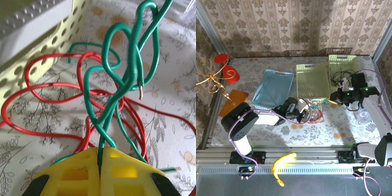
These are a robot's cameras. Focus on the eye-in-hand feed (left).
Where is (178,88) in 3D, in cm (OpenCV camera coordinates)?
(10.3, -1.2, 20.3)

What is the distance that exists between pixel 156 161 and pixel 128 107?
0.058 meters

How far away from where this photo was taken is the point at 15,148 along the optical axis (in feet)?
0.417

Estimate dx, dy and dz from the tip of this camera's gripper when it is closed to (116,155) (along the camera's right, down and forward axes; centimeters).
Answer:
(0.8, -0.6, -1.5)

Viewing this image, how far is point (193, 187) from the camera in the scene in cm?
14.6

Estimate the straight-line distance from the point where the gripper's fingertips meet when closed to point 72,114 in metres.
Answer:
0.067

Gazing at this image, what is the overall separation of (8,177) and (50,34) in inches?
4.50

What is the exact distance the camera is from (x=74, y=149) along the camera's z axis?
0.452ft

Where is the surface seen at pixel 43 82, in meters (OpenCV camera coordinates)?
(-0.056, -0.016, 0.163)

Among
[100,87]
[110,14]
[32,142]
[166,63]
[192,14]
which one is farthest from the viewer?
[192,14]

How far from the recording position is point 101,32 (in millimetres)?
222

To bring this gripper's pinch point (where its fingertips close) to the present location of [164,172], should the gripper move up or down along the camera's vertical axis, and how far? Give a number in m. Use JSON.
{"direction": "down", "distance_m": 0.034}

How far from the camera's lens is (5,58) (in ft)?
0.264

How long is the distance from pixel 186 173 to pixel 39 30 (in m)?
0.173

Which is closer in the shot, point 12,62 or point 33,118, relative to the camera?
point 12,62

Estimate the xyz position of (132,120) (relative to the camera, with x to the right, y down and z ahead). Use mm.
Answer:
(36, 23, 165)

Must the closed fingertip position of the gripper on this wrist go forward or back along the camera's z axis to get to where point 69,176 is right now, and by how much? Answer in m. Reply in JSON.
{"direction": "back", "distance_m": 0.023}

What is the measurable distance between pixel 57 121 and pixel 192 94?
17.0cm

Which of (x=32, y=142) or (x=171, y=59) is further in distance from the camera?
(x=171, y=59)

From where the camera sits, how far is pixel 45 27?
9.6cm

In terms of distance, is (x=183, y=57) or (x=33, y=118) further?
(x=183, y=57)

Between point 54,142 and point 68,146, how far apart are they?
1.2 cm

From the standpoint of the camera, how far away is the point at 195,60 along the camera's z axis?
0.788 ft

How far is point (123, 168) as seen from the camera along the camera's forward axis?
0.233 ft

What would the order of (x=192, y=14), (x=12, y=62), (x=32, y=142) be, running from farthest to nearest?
(x=192, y=14) → (x=32, y=142) → (x=12, y=62)

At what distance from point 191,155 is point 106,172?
0.136m

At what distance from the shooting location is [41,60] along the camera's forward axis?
141 millimetres
